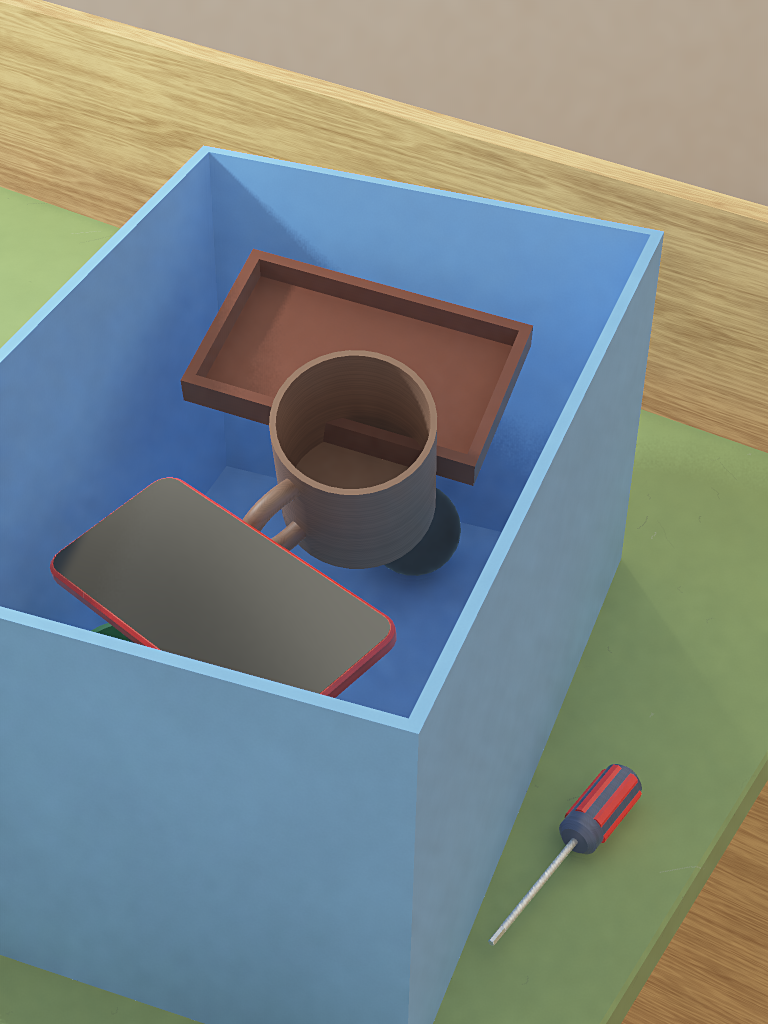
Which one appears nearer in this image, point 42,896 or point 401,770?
point 401,770

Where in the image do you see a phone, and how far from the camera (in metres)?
[221, 593], 0.734 metres

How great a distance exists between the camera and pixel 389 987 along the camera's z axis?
688mm

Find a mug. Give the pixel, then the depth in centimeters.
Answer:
(350,513), 77.6 centimeters

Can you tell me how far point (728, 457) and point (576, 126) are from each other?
6.976 feet

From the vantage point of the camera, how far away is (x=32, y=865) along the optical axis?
2.388ft

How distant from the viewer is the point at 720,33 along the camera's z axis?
301.5 centimetres

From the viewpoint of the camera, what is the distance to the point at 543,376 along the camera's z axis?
944 millimetres

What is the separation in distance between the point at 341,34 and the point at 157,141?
173.4 centimetres

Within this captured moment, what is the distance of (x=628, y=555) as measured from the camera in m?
1.011

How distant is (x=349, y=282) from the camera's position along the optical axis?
2.929 feet

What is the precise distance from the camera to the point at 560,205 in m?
1.136

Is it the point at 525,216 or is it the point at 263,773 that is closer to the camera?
the point at 263,773

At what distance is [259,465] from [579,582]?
0.267 m

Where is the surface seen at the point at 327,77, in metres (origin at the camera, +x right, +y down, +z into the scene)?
(-0.100, -0.768, 2.997)

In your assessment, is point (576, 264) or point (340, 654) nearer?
point (340, 654)

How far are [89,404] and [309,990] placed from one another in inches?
12.66

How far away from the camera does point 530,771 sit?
860 millimetres

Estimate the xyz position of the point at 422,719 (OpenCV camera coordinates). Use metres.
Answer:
(0.014, 0.073, 0.597)
